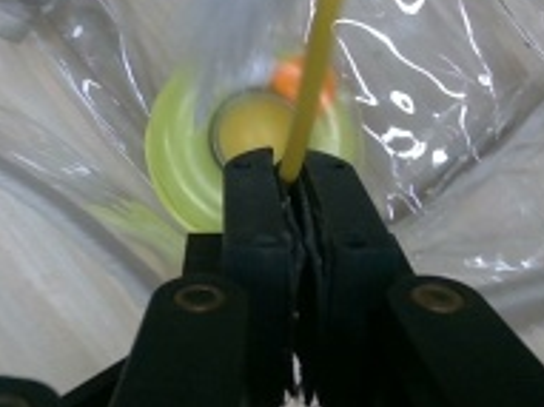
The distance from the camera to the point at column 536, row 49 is 31.2 centimetres.
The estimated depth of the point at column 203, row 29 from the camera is 29.2 centimetres.
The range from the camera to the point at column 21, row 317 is 29.8 centimetres.
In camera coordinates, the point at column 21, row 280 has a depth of 29.6 centimetres.
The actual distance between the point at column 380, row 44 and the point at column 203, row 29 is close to 8.6 centimetres.
